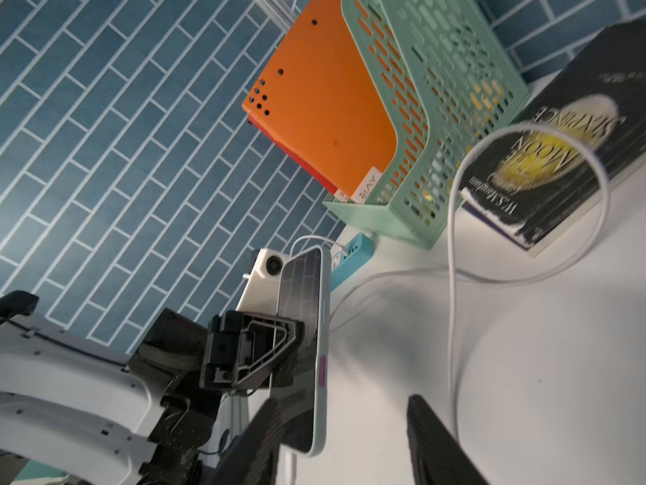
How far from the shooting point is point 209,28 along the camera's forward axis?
24.96 inches

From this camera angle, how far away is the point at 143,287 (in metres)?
0.64

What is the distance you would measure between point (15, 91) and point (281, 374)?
71.7cm

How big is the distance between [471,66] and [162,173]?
2.027 feet

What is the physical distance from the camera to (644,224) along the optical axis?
0.19 m

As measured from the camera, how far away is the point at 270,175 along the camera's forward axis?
2.299ft

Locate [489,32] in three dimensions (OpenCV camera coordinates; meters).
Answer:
(0.222, -0.260, 0.360)

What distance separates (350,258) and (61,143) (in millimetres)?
606

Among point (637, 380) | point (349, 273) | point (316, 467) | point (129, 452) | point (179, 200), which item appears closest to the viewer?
point (637, 380)

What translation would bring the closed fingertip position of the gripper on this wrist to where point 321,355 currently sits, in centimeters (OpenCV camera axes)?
(-0.6, 2.3, 10.3)

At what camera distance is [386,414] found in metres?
0.27

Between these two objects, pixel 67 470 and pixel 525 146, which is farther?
pixel 67 470

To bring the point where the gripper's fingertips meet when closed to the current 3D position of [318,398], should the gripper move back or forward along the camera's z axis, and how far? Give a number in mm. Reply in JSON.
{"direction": "forward", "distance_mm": 91}

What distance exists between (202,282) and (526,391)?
2.152 ft

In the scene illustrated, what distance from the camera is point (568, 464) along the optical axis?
0.493 feet

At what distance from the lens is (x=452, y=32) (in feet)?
1.14

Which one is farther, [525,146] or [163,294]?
[163,294]

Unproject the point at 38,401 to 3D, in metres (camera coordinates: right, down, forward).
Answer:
(-0.327, 0.171, 0.325)

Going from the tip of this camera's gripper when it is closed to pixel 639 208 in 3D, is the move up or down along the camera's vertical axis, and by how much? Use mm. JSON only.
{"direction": "up", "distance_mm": 78}

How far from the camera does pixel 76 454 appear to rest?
334mm

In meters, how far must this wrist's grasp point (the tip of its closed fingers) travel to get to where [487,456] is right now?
0.17

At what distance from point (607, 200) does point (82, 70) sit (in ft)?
2.73

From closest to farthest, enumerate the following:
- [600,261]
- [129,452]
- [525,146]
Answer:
[600,261], [525,146], [129,452]

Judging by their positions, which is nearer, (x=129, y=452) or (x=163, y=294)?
(x=129, y=452)

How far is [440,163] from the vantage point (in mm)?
362

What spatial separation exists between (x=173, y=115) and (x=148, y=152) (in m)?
0.09

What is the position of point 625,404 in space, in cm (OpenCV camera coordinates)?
(17.5, 8.7, 14.5)
